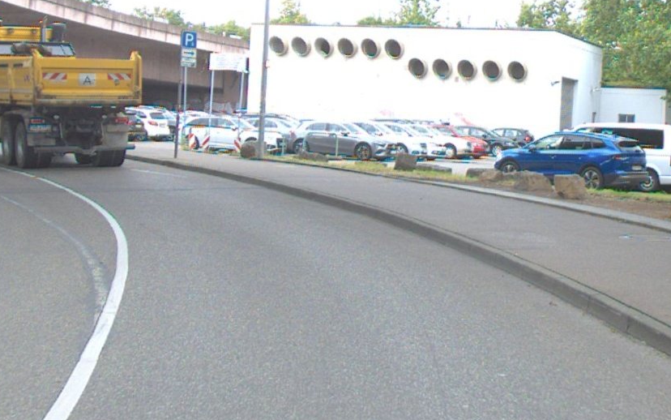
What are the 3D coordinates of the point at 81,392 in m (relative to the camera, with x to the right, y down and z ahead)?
(-1.39, 0.95, 7.46)

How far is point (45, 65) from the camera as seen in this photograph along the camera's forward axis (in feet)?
100

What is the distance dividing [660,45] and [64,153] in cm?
5380

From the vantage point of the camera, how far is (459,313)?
10.2m

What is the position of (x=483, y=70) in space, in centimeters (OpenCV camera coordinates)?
(845, -760, 7411)

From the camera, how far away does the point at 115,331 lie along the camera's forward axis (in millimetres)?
9557

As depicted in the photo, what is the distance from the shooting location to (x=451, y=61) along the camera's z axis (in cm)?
7486

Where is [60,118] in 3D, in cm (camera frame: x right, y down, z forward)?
(-646, -207, 3168)

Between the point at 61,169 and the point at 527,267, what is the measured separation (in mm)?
21158

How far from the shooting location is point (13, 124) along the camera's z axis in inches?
1321

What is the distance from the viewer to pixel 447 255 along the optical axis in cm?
1427

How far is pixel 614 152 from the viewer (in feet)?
116

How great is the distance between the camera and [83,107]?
3104 cm

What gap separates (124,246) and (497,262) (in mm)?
4462

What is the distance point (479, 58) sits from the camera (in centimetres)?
7421
